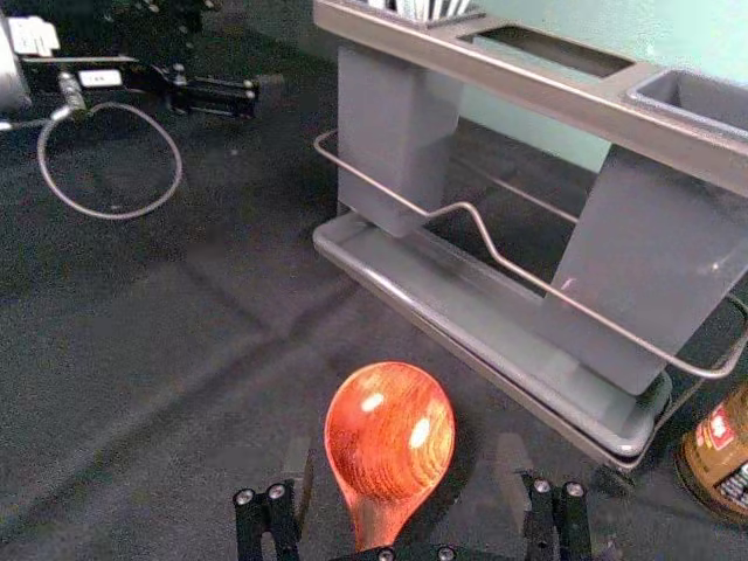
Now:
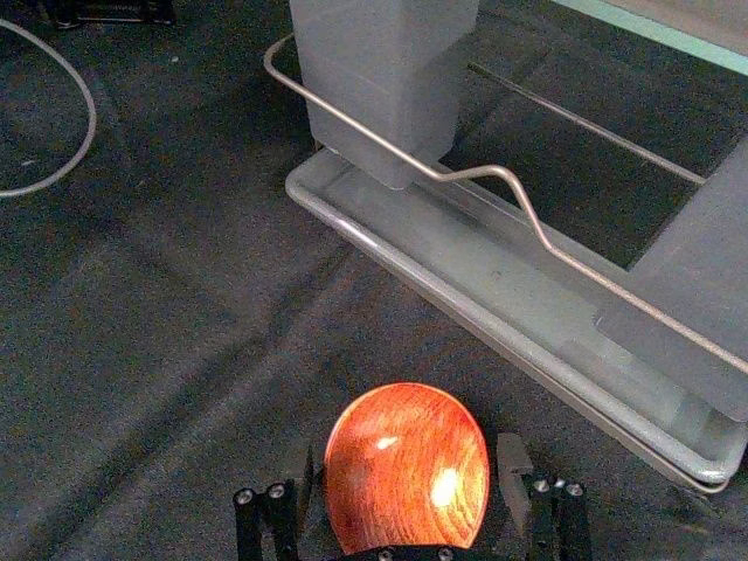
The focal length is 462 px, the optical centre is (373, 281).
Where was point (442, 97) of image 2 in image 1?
[433, 173]
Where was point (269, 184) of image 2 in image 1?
[298, 238]
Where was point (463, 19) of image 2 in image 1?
[448, 123]
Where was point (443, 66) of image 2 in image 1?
[434, 151]
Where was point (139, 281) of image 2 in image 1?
[190, 292]
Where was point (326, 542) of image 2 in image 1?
[320, 485]
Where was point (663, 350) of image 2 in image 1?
[581, 340]
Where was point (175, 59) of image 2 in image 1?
[236, 151]
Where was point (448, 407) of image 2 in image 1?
[425, 380]
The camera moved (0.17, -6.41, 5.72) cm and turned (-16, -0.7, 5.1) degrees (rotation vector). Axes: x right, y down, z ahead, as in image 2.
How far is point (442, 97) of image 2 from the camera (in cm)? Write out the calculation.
Same point in image 1: (433, 173)
Lens distortion: small
With the camera's turn undone = (433, 173) rotated by (16, 0.7, -5.1) degrees = (429, 17)
Parallax in y = 17 − 97 = -80 px
Pixels from centre = 17 − 281 = -264 px
Depth = (focal length × move down − pixels from centre × move ahead) ÷ parallax = (462 × (-6.41) − (-264) × 5.72) ÷ (-80) = (-2961.42 − (-1510.08)) ÷ (-80) = -1451.34 ÷ (-80) = 18.1 cm
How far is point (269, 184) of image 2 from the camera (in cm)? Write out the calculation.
Same point in image 1: (298, 238)
Lens distortion: small
With the camera's turn undone = (298, 238) rotated by (16, 0.7, -5.1) degrees = (289, 108)
Parallax in y = 108 − 184 = -76 px
Pixels from centre = 108 − 281 = -173 px
Depth = (focal length × move down − pixels from centre × move ahead) ÷ parallax = (462 × (-6.41) − (-173) × 5.72) ÷ (-76) = (-2961.42 − (-989.56)) ÷ (-76) = -1971.86 ÷ (-76) = 25.9 cm
